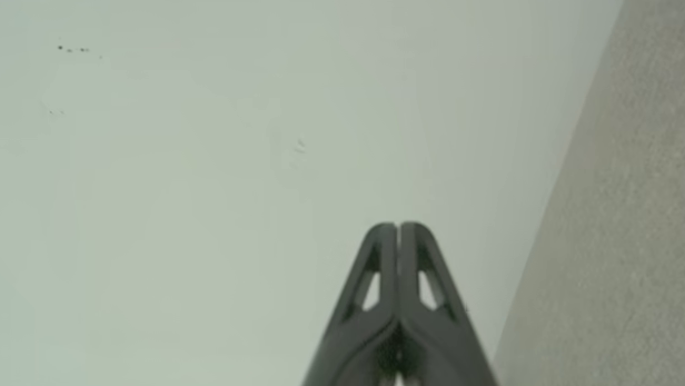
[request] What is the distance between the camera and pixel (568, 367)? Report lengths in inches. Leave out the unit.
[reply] 13.6
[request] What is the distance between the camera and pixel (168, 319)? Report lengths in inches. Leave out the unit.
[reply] 29.5
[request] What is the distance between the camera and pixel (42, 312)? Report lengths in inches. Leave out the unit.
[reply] 30.1
